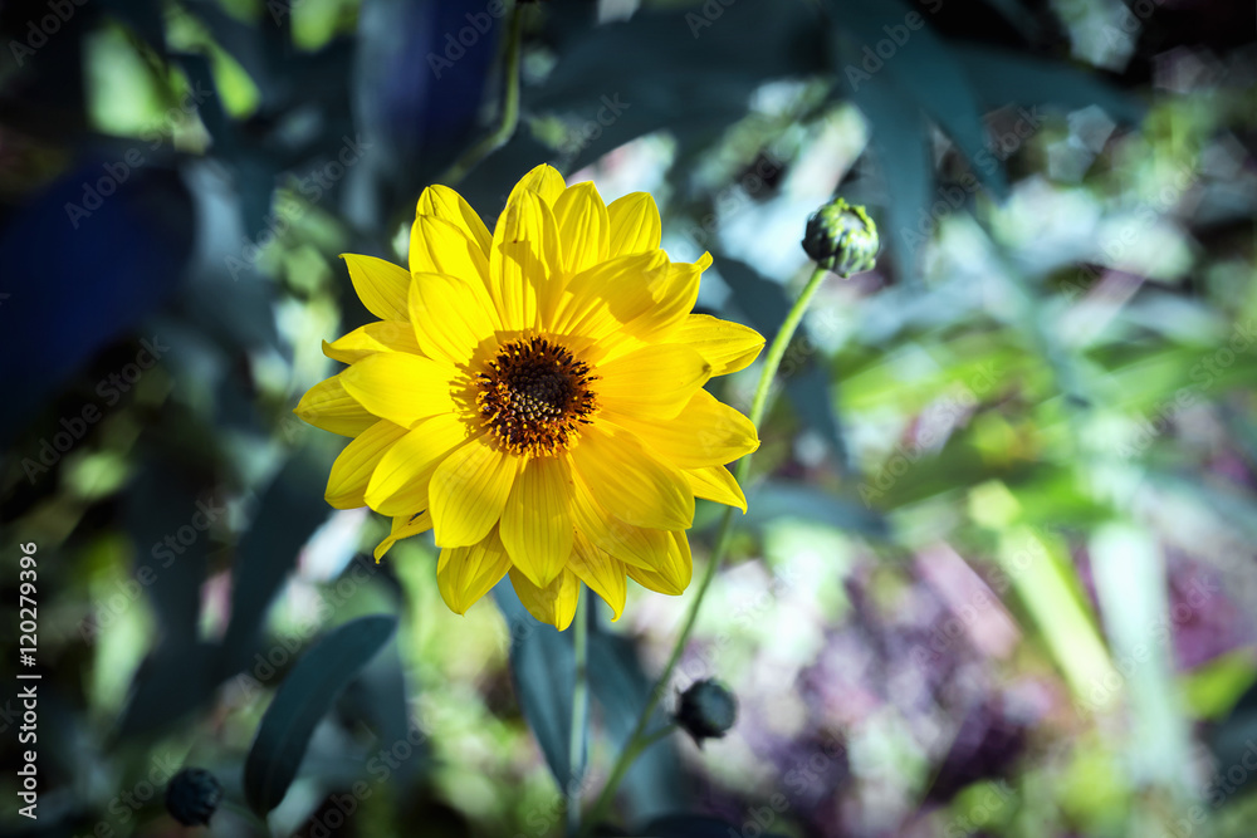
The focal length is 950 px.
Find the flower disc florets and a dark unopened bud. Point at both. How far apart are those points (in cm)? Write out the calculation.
Flower disc florets: at (536, 397), depth: about 16.6 cm
Dark unopened bud: at (841, 238), depth: about 15.7 cm
Gap in the image plane: about 5.7 cm
Depth gap = 16.6 - 15.7 = 0.9 cm
Straight-line distance = sqrt(gap in the image plane^2 + depth gap^2) = sqrt(5.7^2 + 0.9^2) = 5.8 cm
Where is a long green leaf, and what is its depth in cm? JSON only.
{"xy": [307, 707], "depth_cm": 16.6}
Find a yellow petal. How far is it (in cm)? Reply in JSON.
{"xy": [695, 434], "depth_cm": 14.9}
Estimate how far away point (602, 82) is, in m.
0.233
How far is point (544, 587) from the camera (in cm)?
15.0
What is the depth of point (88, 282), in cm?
19.8
